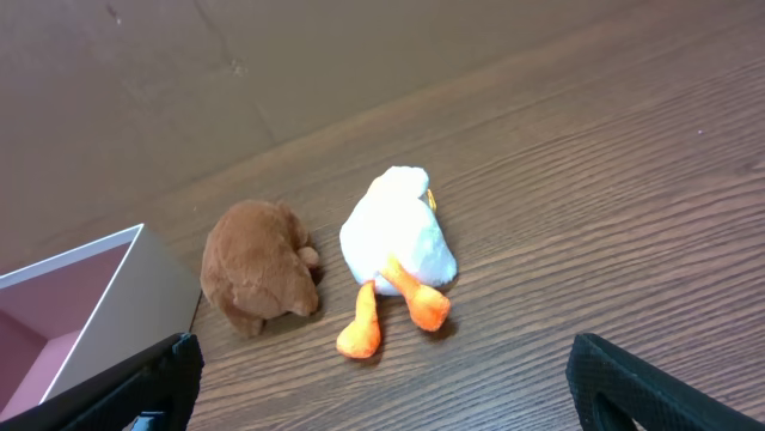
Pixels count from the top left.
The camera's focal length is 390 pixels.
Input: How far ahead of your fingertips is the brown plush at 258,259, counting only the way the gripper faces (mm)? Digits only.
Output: 175
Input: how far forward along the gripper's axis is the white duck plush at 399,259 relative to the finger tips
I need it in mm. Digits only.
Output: 161
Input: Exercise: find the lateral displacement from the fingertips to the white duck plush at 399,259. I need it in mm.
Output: 13 right
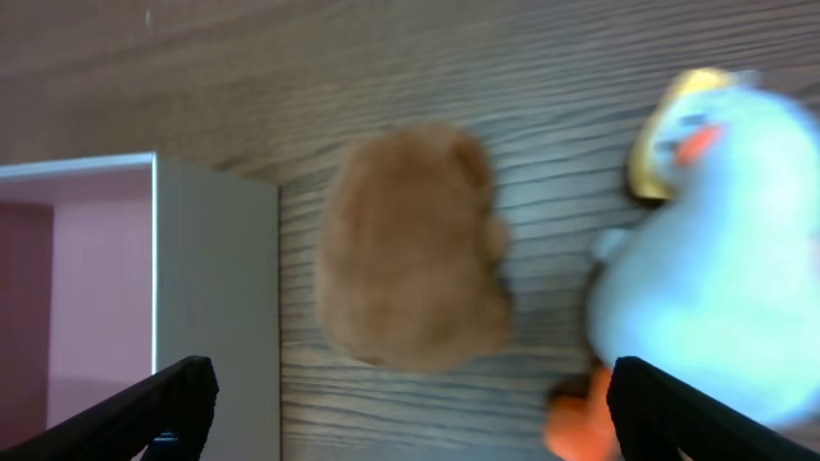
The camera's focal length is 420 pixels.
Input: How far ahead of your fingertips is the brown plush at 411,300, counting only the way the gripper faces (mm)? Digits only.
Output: 51
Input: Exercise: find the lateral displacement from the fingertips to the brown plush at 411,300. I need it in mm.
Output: 2 right
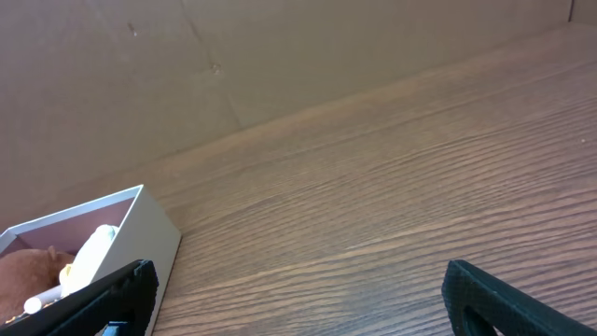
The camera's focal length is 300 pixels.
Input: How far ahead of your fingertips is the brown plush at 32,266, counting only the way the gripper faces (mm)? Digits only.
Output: 180
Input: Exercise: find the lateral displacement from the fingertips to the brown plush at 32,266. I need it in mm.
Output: 291 left
